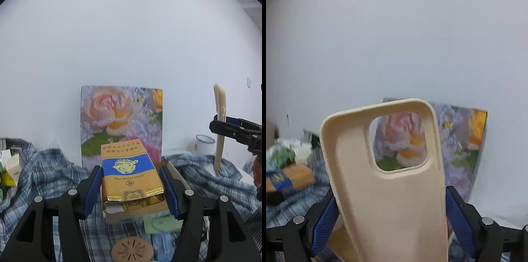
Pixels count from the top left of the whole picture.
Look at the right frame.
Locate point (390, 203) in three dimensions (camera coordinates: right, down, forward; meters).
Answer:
(-0.004, 0.047, 0.100)

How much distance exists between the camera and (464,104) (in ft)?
1.295

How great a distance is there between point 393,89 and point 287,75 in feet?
2.942

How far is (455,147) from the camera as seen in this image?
35.9cm

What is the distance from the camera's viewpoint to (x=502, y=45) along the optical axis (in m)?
0.308

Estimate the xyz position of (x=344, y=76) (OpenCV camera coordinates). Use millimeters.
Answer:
(-202, -219, 599)

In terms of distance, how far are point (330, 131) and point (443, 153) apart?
32.0 centimetres

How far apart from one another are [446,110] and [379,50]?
0.995 ft

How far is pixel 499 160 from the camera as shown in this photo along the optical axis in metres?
0.365

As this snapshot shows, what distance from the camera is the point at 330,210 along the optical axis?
0.276 ft

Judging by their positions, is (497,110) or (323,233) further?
(497,110)

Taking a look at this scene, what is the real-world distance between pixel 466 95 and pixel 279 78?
1.284 metres

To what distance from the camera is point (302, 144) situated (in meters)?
0.614

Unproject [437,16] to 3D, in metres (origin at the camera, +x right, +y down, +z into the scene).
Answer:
(0.117, -0.330, 0.376)

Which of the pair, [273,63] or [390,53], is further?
[273,63]

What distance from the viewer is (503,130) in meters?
0.350

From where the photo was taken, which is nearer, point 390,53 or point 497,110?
point 497,110

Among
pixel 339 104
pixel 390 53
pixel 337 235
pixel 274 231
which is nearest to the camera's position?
pixel 274 231

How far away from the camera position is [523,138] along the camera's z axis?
323 mm

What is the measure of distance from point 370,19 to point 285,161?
0.603 meters

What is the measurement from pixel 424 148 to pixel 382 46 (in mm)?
351

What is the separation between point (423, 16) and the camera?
15.57 inches

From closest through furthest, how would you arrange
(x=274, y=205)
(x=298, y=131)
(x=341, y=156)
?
(x=341, y=156) < (x=274, y=205) < (x=298, y=131)
